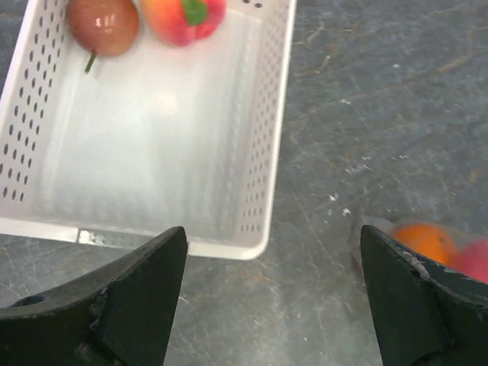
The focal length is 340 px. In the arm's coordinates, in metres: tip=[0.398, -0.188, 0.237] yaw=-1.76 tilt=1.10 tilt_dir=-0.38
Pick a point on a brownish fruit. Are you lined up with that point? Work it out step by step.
Brownish fruit: pixel (102, 15)
Where the gripper would land, going straight down: (215, 243)
Gap right in the picture ≈ -0.101 m
Gap up in the picture ≈ 0.199 m
Picture right, in the arm's axes = (cos(yaw), sin(yaw)) = (cos(-1.76), sin(-1.76)) = (-0.188, -0.982)
Picture up, in the arm's axes = (-sin(yaw), cos(yaw)) = (0.982, -0.188)
Move = gap right × picture right + gap up × picture up = -0.101 × (-0.188, -0.982) + 0.199 × (0.982, -0.188) = (0.214, 0.062) m
Target = tip + move = (0.398, -0.188) + (0.214, 0.062) = (0.612, -0.126) m
Distance to move = √(0.214² + 0.062²) = 0.223 m
Lined up (within 0.02 m)? 0.223 ≥ 0.02, so no
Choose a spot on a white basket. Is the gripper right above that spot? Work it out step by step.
White basket: pixel (159, 141)
Where the gripper would land, going straight down: (215, 243)
Gap right in the picture ≈ -0.047 m
Gap up in the picture ≈ 0.105 m
Picture right, in the arm's axes = (cos(yaw), sin(yaw)) = (cos(-1.76), sin(-1.76)) = (-0.188, -0.982)
Picture up, in the arm's axes = (-sin(yaw), cos(yaw)) = (0.982, -0.188)
Move = gap right × picture right + gap up × picture up = -0.047 × (-0.188, -0.982) + 0.105 × (0.982, -0.188) = (0.112, 0.026) m
Target = tip + move = (0.398, -0.188) + (0.112, 0.026) = (0.510, -0.162) m
Distance to move = √(0.112² + 0.026²) = 0.115 m
Lined up (within 0.02 m)? 0.115 ≥ 0.02, so no
